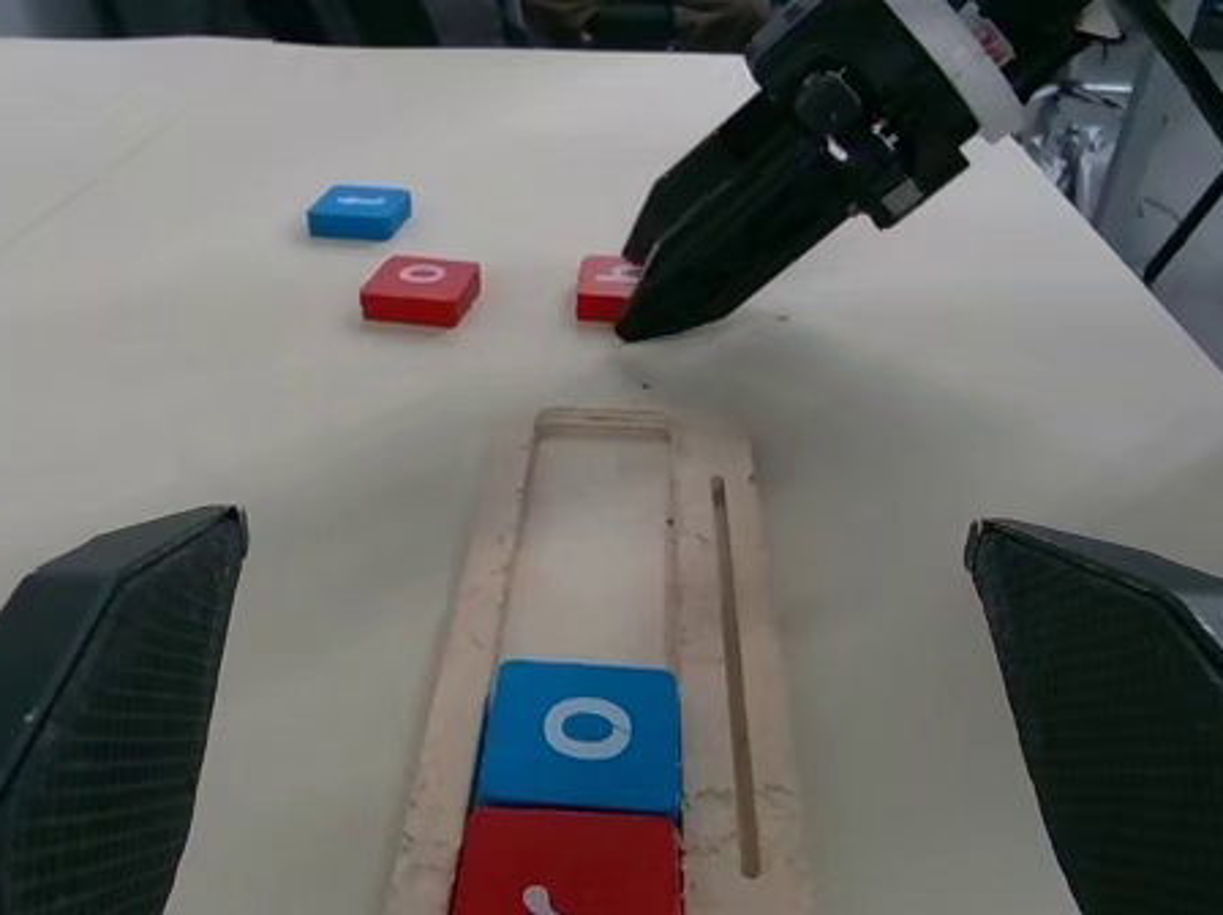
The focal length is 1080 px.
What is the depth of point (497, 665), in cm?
19.9
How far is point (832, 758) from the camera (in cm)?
18.2
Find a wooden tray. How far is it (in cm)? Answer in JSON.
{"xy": [622, 532], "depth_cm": 23.6}
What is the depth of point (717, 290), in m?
0.29
